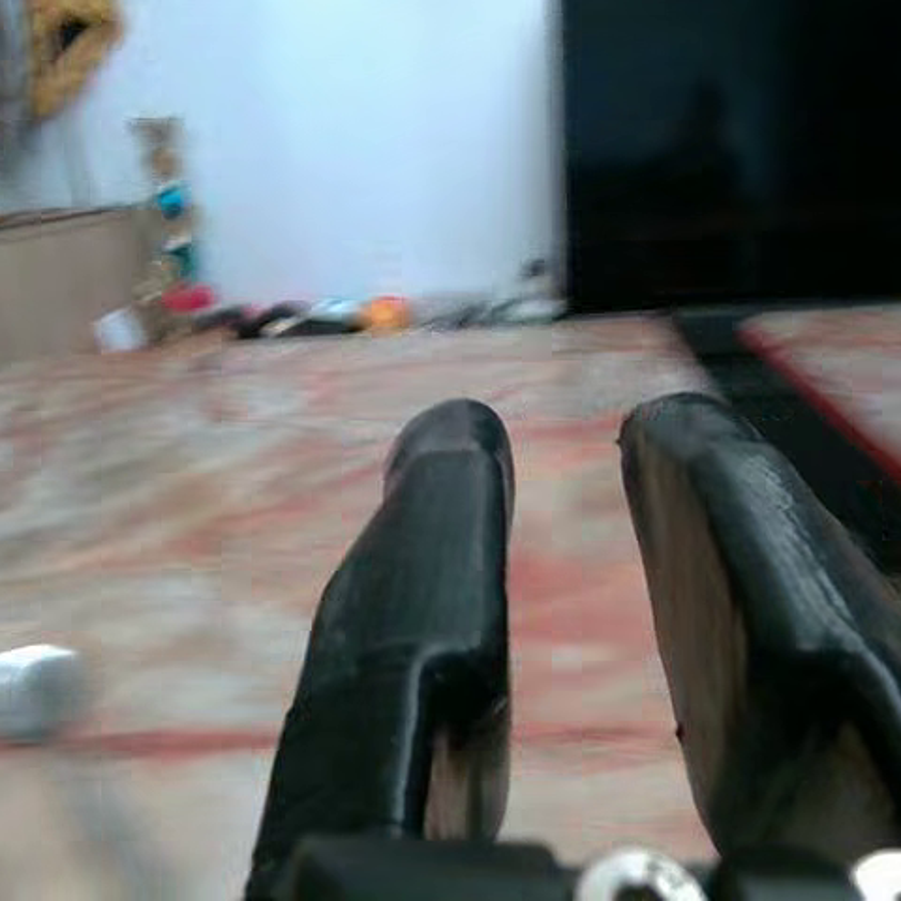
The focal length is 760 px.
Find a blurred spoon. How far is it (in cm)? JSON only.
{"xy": [29, 689], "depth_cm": 28.3}
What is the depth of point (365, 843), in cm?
5.7
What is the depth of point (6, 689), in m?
0.282
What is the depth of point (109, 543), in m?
0.453
